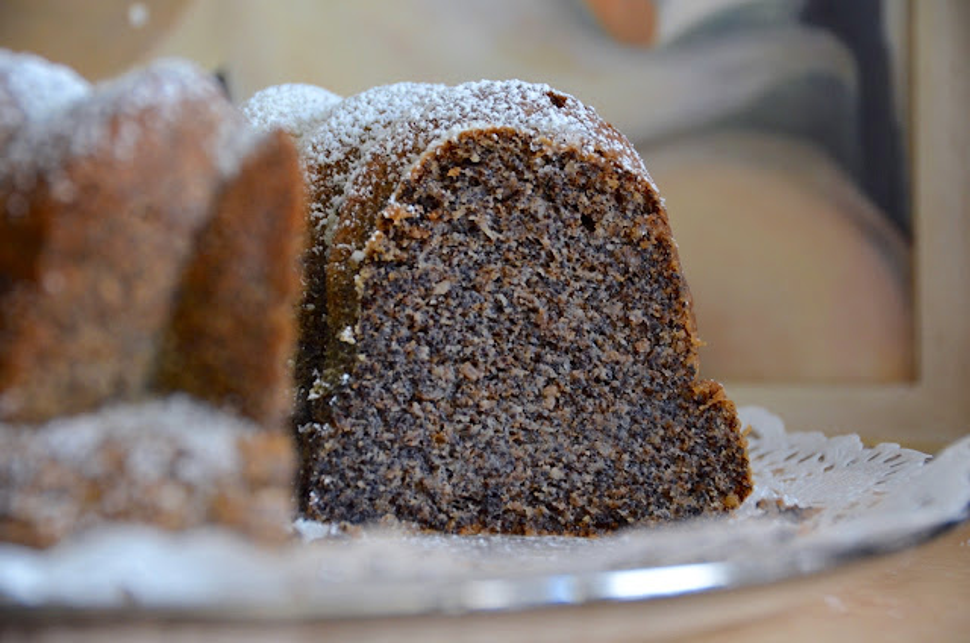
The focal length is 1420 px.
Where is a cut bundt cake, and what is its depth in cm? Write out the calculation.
Location: (499, 323)
Opposite edges: (358, 96), (626, 523)
Apparent size = √((626 − 358)² + (523 − 96)²) = 504 px
Physical size ≈ 10.5 cm
Depth = focal length × physical size / apparent size = 1420 × 10.5 / 504 = 29.6 cm
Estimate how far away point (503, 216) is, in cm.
29.4
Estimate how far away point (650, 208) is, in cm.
29.8
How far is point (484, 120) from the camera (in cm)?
29.2
